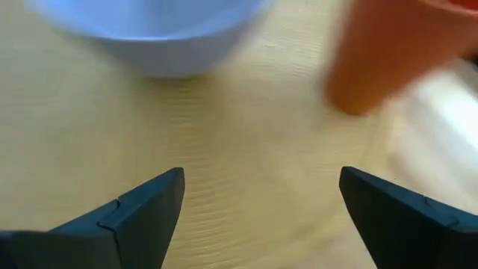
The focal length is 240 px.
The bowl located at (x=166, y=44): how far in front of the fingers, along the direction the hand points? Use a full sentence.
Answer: The forward offset of the bowl located at (x=166, y=44) from the gripper's fingertips along the gripper's axis is 0.022 m.
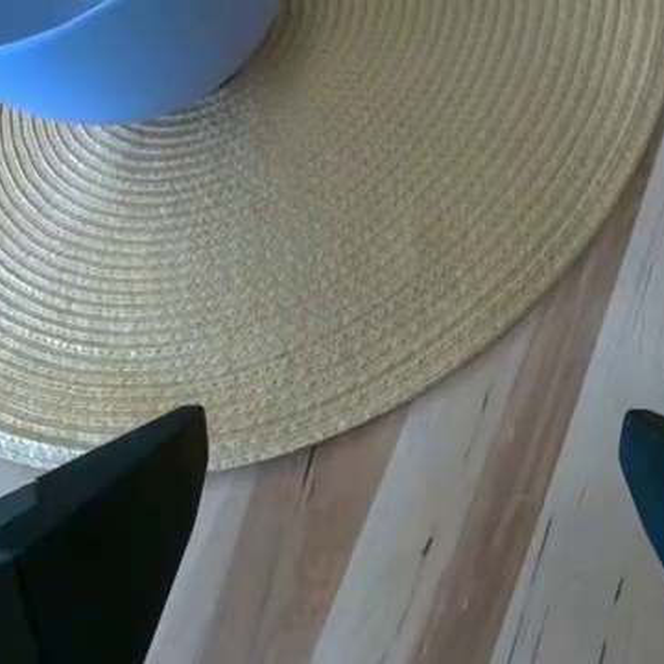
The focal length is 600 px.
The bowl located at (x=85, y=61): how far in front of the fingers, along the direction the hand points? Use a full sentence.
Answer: The forward offset of the bowl located at (x=85, y=61) from the gripper's fingertips along the gripper's axis is 0.091 m.
